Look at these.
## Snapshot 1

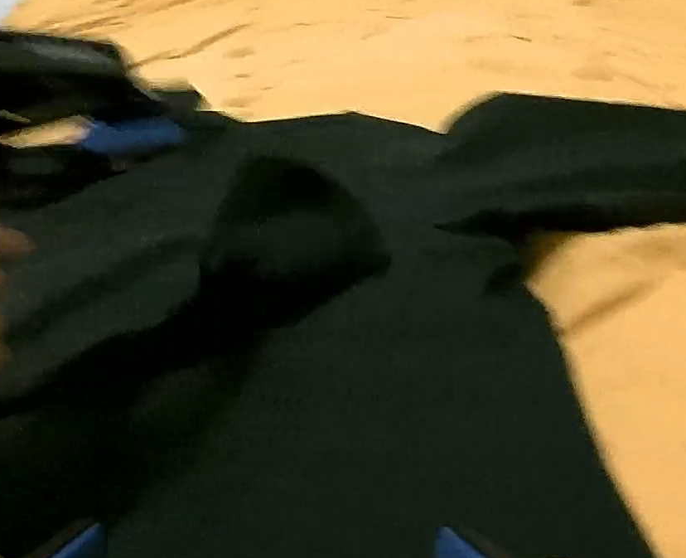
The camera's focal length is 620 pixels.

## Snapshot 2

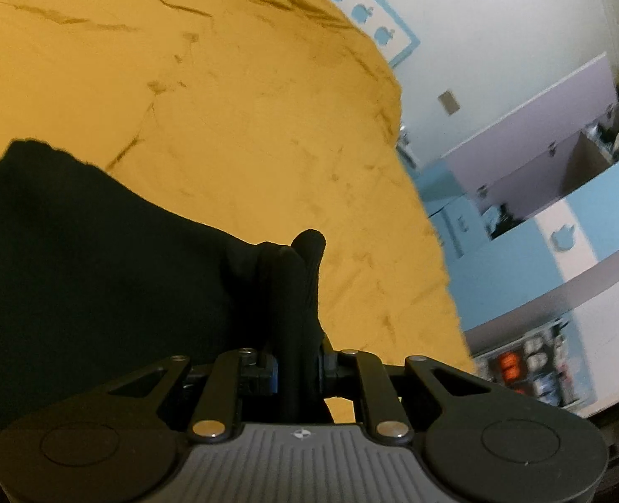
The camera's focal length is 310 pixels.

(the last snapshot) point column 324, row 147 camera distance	55.0 cm
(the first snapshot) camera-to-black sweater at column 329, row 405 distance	25.5 cm
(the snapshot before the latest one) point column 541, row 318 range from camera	27.9 cm
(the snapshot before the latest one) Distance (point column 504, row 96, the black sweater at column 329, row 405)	29.9 cm
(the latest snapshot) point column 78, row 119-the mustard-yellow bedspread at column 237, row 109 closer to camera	point column 78, row 119
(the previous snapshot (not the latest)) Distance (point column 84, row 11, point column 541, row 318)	140.0 cm
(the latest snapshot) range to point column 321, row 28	106.3 cm
